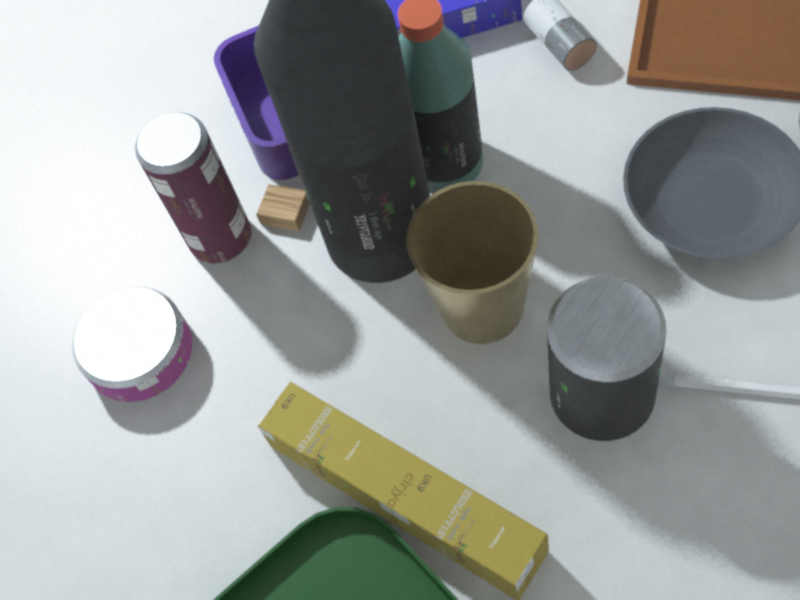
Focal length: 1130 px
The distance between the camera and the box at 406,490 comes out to 29.3 inches.
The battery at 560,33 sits 36.4 inches from the camera.
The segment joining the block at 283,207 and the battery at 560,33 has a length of 10.5 inches.
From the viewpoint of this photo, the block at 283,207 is 35.3 inches away.
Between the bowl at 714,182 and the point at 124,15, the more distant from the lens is the point at 124,15.
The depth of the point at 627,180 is 33.6 inches.
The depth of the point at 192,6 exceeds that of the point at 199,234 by 7.1 inches.
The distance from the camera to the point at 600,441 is 30.9 inches.
